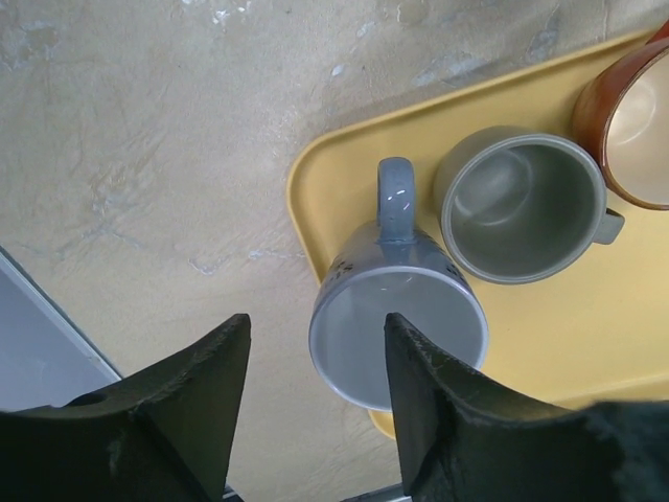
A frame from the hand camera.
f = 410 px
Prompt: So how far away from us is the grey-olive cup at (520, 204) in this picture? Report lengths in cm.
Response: The grey-olive cup at (520, 204) sits about 21.2 centimetres away.

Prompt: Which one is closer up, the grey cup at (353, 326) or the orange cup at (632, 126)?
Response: The grey cup is closest.

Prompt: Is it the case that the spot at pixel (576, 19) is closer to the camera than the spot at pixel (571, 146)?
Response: No

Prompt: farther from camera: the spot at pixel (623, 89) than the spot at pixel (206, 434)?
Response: Yes

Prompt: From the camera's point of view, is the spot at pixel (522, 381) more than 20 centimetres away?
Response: Yes

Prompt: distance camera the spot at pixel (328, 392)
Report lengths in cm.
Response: 28.9 centimetres from the camera.

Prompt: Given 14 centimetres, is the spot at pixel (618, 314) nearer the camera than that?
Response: No

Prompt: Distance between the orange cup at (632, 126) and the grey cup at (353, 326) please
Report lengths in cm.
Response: My estimate is 16.7 centimetres.

